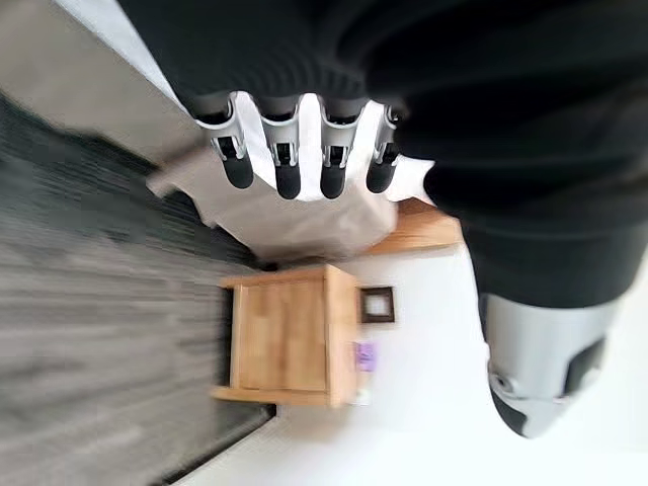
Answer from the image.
Checking the spot at pixel (236, 19) against the spot at pixel (630, 463), the one with less depth is the spot at pixel (236, 19).
Checking the spot at pixel (206, 53) against the spot at pixel (412, 278), the one with less depth is the spot at pixel (206, 53).
Checking the spot at pixel (544, 250) against the spot at pixel (53, 201), the one with less depth is the spot at pixel (544, 250).
The distance between the camera and the spot at pixel (232, 271) comes out to 111 cm.
From the spot at pixel (544, 250) to the spot at pixel (236, 19) it is 8 cm.
